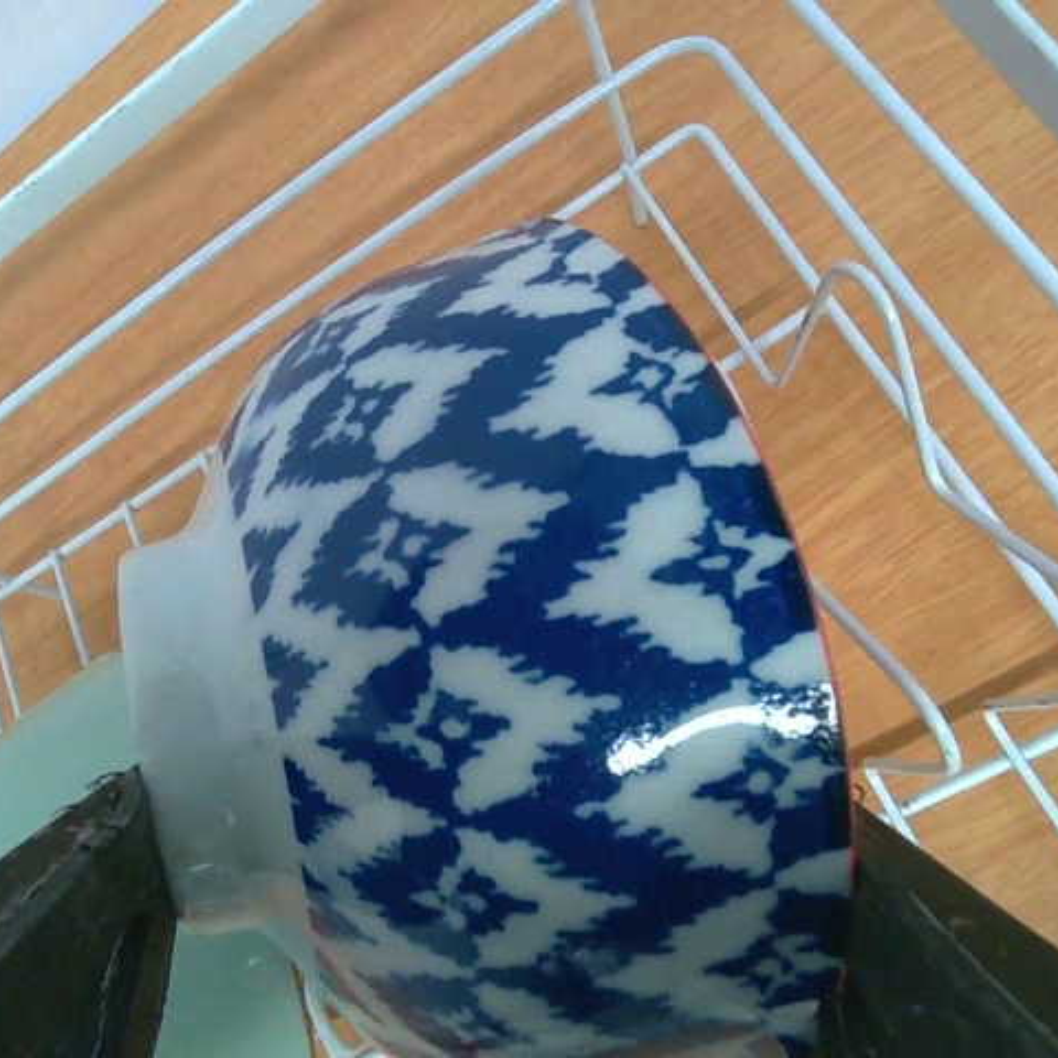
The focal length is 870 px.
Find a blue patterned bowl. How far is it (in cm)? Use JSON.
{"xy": [523, 664], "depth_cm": 7.2}
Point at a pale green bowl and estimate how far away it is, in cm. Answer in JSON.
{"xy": [16, 816], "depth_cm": 16.1}
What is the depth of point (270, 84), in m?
0.312
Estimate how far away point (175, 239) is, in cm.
31.3
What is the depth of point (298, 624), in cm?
8.1
